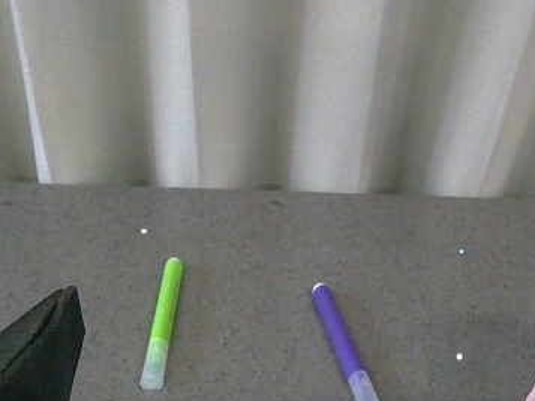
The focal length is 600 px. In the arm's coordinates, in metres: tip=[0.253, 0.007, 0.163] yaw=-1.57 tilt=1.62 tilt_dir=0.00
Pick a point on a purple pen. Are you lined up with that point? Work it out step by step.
Purple pen: at (346, 352)
Where the gripper would land, going straight down: below the picture
Error right in the picture ≈ 0.062 m
Error up in the picture ≈ 0.268 m
Picture right, in the arm's axes = (cos(yaw), sin(yaw)) = (cos(-1.57), sin(-1.57)) = (0.001, -1.000)
Picture up, in the arm's axes = (-sin(yaw), cos(yaw)) = (1.000, 0.001)
Move = error right × picture right + error up × picture up = 0.062 × (0.001, -1.000) + 0.268 × (1.000, 0.001) = (0.268, -0.062) m
Goal = tip + move = (0.253, 0.007) + (0.268, -0.062) = (0.521, -0.055) m
Distance to move = √(0.268² + (-0.062)²) = 0.275 m
Lined up (within 0.02 m)? 0.275 ≥ 0.02, so no
